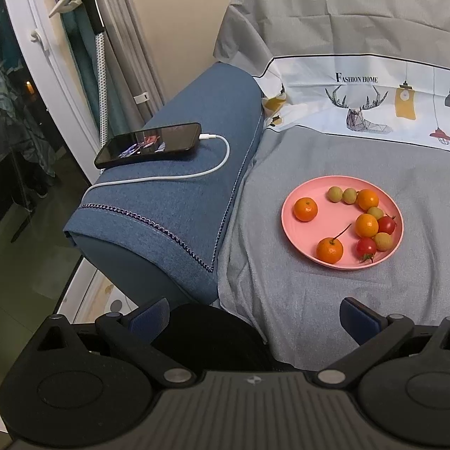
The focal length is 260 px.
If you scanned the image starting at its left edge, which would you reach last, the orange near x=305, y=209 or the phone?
the orange
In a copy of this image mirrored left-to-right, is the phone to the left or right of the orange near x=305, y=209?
right
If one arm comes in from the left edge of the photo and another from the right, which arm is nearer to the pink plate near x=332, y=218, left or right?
right
